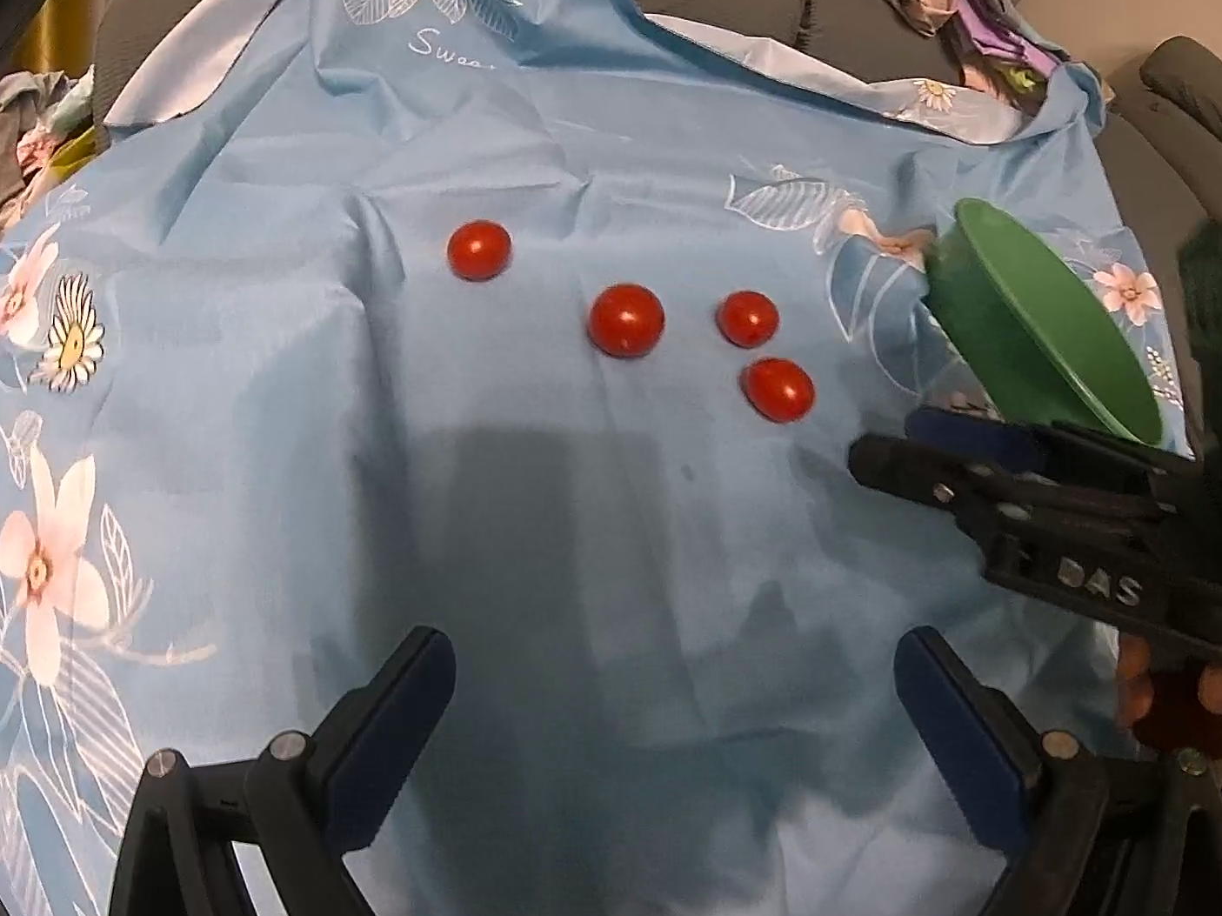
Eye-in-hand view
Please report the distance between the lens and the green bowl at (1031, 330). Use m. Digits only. 0.208
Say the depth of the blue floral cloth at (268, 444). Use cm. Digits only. 13.6
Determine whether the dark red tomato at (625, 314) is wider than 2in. no
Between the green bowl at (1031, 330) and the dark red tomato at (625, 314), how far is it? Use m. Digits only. 0.188
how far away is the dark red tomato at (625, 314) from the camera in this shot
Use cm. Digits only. 20.0
